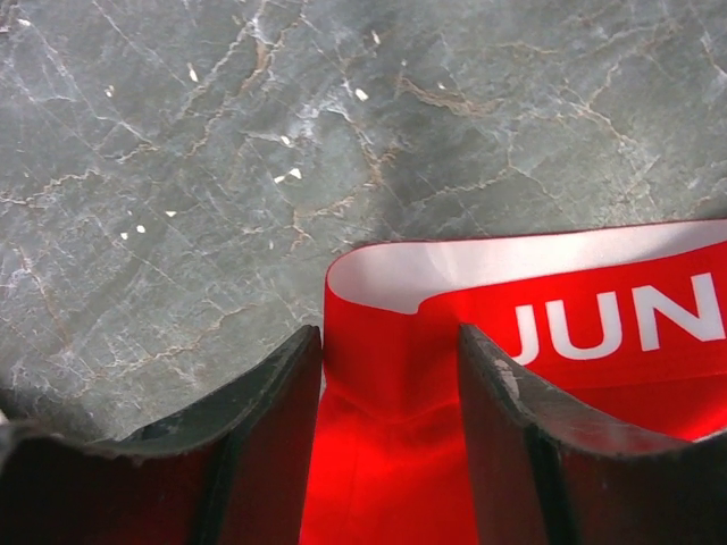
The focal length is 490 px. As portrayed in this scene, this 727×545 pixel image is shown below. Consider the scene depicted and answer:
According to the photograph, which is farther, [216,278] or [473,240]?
[216,278]

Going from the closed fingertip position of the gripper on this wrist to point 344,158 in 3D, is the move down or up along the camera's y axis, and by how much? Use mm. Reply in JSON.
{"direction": "up", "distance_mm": 54}

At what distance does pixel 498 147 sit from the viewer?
0.139 metres

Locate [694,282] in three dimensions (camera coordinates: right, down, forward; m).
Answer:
(0.087, 0.003, 0.123)

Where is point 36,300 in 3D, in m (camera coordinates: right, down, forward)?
(-0.124, 0.011, 0.194)

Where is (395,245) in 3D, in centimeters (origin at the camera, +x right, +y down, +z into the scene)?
(1.0, -0.8, 15.4)

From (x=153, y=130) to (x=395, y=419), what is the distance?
12.2 centimetres

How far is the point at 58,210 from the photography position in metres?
0.180

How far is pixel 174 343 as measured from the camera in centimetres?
18.5

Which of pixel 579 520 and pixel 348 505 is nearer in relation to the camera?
pixel 579 520

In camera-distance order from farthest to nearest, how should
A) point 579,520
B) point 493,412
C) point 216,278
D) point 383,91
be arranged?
point 216,278
point 383,91
point 493,412
point 579,520

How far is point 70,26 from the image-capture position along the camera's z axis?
0.521ft

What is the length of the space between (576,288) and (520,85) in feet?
0.198

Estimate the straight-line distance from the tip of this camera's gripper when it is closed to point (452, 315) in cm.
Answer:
2.1

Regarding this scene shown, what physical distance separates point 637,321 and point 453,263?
0.054 m

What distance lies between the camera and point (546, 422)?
0.244ft

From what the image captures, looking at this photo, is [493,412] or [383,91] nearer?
[493,412]

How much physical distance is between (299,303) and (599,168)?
10.3 cm

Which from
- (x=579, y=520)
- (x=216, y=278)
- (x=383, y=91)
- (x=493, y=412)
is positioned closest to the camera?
(x=579, y=520)

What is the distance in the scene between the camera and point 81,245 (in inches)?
7.15

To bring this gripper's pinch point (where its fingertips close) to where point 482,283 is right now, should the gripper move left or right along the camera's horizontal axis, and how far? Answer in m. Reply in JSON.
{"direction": "right", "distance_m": 0.029}

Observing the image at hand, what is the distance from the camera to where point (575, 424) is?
0.240ft

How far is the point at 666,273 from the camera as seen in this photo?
0.420 ft

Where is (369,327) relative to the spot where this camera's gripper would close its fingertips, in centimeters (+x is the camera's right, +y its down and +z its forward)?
(-0.5, -0.2, 0.5)

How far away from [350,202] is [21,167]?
0.119 metres

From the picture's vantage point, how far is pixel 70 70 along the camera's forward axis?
0.163 meters
